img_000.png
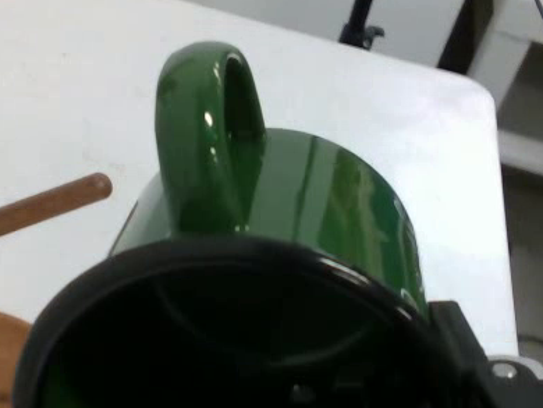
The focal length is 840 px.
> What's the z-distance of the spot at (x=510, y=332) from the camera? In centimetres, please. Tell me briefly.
Approximately 51.9 centimetres.
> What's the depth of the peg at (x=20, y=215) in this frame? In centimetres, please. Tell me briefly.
Depth: 27.6 centimetres.
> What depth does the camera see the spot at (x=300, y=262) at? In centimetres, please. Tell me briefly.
Close to 13.9 centimetres.
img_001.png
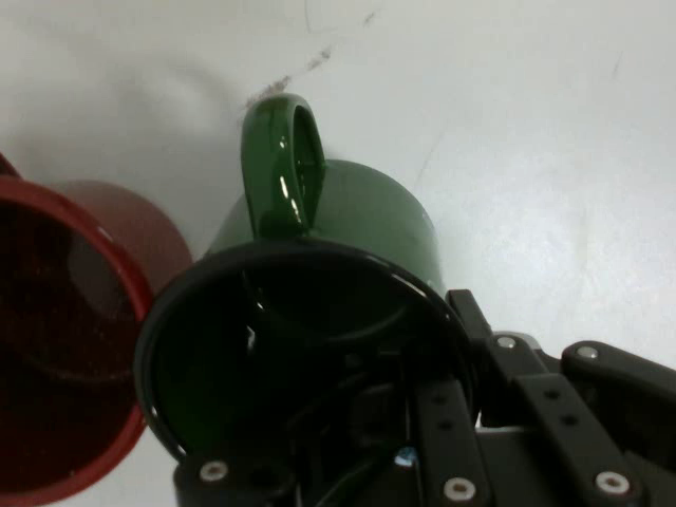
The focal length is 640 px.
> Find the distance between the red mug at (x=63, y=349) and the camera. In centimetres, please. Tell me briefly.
About 28.1 centimetres from the camera.
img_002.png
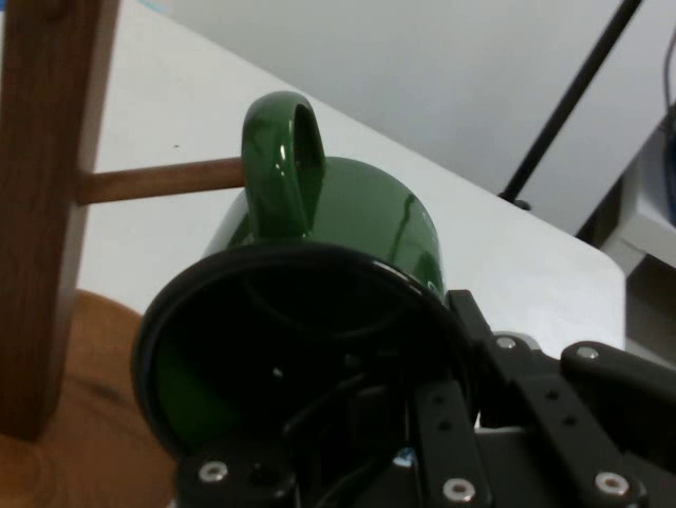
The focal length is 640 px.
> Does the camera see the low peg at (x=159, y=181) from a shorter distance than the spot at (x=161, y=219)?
Yes.
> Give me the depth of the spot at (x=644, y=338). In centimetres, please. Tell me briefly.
Approximately 124.5 centimetres.
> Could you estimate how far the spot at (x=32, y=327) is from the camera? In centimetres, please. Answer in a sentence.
Its depth is about 22.2 centimetres.
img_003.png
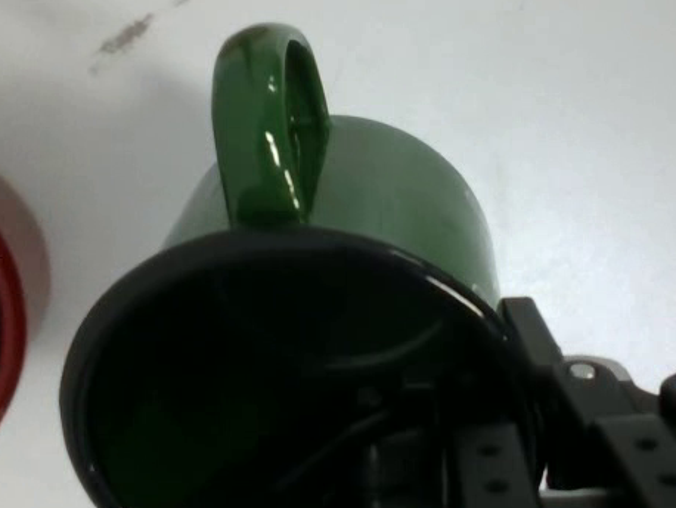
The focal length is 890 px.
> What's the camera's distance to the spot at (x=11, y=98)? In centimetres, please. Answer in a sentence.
It's roughly 31.4 centimetres from the lens.
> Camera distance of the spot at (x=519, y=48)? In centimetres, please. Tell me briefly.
Close to 34.6 centimetres.
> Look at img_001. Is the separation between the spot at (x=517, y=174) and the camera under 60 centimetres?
Yes.
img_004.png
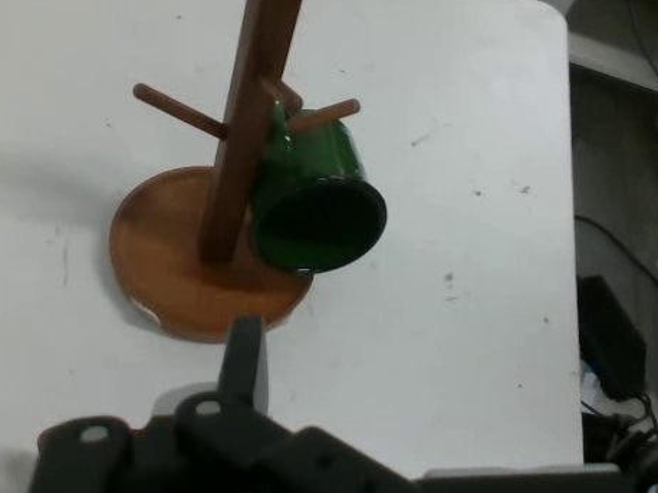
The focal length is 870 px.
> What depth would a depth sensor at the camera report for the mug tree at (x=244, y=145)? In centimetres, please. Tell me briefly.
51.9 centimetres or so.
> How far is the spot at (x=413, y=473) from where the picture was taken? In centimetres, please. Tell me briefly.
Around 59.0 centimetres.
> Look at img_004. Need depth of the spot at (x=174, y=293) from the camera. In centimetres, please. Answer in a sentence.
It's 59.3 centimetres away.
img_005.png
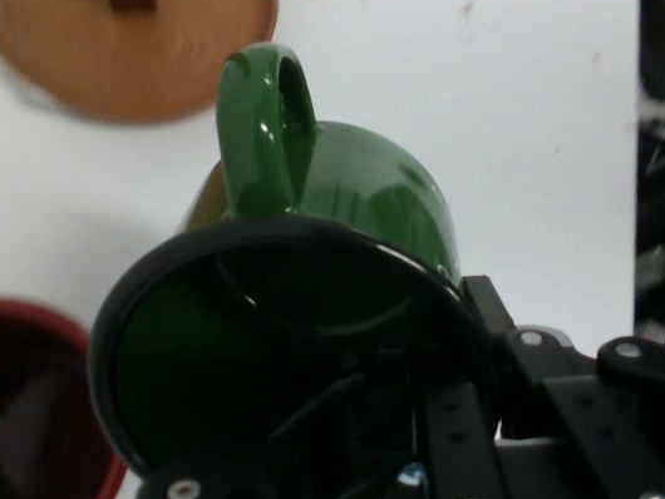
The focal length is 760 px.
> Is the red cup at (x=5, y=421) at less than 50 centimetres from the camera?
Yes.
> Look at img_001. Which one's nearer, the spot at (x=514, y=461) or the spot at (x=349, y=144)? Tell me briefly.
The spot at (x=514, y=461).
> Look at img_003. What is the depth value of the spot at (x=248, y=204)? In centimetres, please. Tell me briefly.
14.2 centimetres or so.
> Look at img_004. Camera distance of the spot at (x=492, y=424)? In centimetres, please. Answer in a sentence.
I'd say 62.6 centimetres.
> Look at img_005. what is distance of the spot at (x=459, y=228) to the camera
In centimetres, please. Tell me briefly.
Maybe 41.8 centimetres.
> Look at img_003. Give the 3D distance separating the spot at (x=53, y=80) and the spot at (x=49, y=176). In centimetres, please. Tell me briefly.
~3.4 centimetres
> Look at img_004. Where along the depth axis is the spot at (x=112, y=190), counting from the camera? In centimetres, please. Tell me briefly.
Close to 65.4 centimetres.
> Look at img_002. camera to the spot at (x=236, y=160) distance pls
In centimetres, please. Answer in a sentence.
It's 19.3 centimetres away.
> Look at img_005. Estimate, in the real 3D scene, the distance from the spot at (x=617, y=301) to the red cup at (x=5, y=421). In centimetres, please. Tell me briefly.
Straight line: 31.9 centimetres.
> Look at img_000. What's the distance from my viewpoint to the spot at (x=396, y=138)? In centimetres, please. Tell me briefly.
64.4 centimetres, roughly.
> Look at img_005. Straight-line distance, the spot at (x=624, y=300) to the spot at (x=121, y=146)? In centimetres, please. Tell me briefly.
28.5 centimetres
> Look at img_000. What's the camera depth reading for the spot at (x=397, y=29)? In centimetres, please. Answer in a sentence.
The depth is 113.7 centimetres.
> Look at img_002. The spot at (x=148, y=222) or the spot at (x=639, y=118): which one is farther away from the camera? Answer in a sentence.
That's the spot at (x=639, y=118).
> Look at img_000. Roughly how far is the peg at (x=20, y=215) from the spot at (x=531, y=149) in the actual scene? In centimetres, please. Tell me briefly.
Approximately 118.1 centimetres.
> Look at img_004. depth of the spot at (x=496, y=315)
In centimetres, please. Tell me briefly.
Close to 68.5 centimetres.
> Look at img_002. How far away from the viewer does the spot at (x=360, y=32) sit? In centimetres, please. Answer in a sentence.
It's about 93.3 centimetres away.
